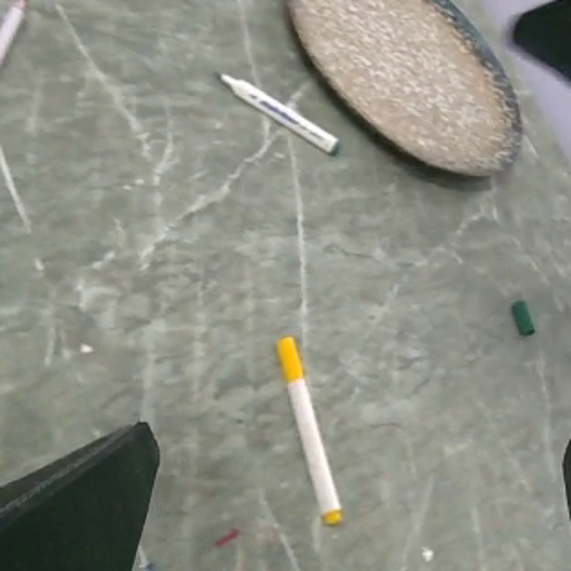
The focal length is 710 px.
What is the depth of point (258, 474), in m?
0.418
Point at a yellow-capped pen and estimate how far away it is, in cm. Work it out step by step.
Location: (287, 348)
Endpoints: (283, 338), (334, 525)
Span in the image = √((334 − 283)² + (525 − 338)²) = 194 px
Actual span ≈ 12.4 cm
Distance from the camera = focal length × actual span / span in the image = 710 × 12.4 / 194 = 45.4 cm
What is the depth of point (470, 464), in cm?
51.8
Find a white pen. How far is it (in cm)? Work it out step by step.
Location: (267, 104)
Endpoints: (218, 74), (336, 148)
Span in the image = √((336 − 218)² + (148 − 74)²) = 139 px
Actual span ≈ 10.5 cm
Distance from the camera = focal length × actual span / span in the image = 710 × 10.5 / 139 = 53.6 cm
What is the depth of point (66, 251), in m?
0.409
